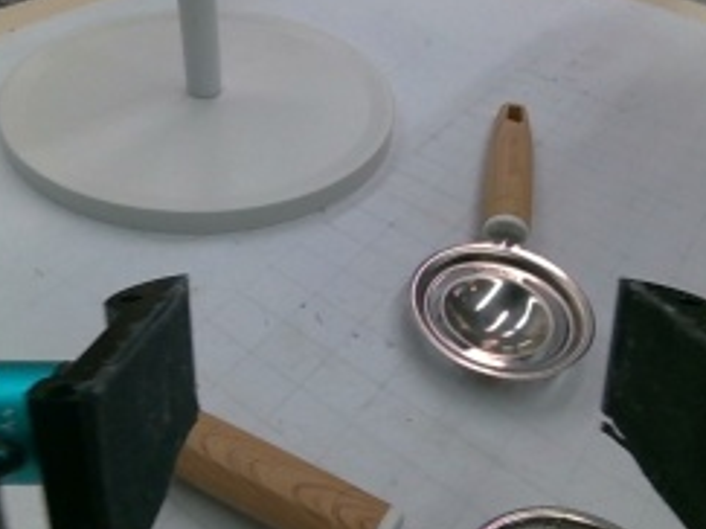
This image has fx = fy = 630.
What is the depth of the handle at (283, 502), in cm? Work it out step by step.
Actual span ≈ 2.0 cm
Edge pixels: (271, 528), (304, 464)
Apparent span = √((304 − 271)² + (528 − 464)²) = 72 px
Distance from the camera = focal length × actual span / apparent span = 630 × 2.0 / 72 = 17.5 cm
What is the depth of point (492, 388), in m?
0.238
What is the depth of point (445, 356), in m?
0.231
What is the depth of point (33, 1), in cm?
43.0
